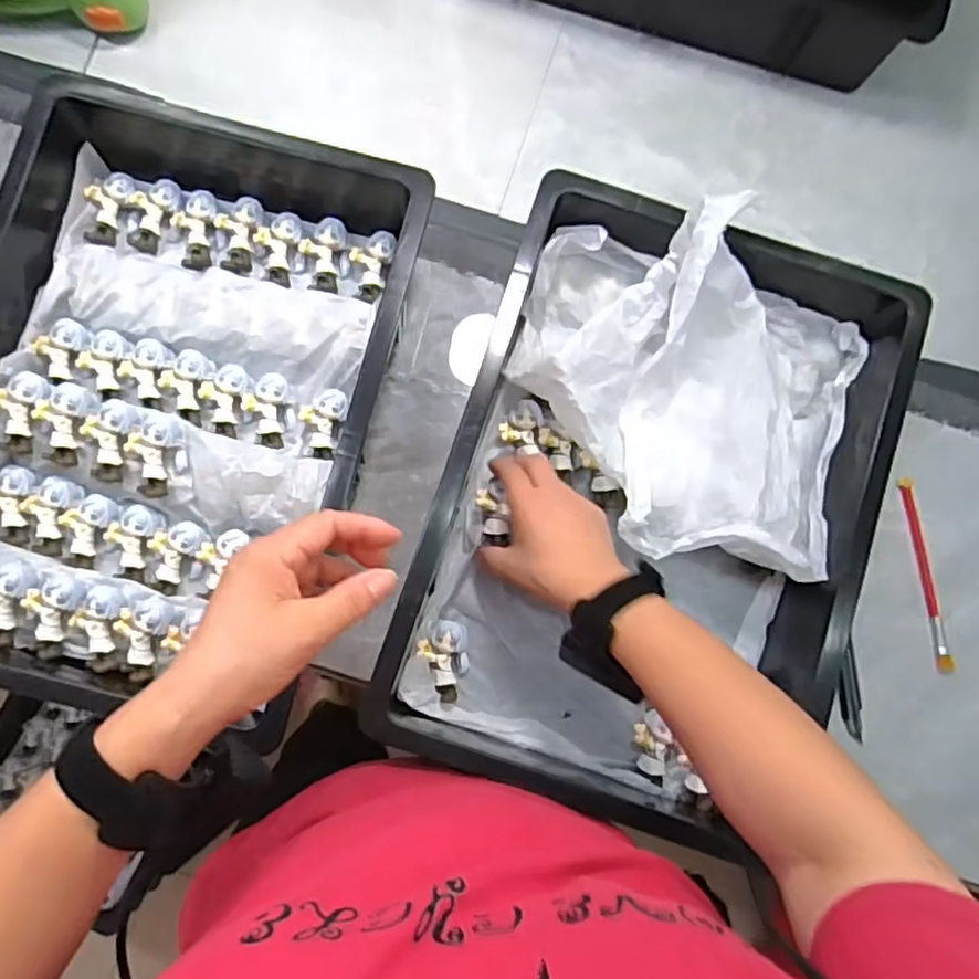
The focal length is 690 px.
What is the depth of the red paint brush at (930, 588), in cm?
57.7
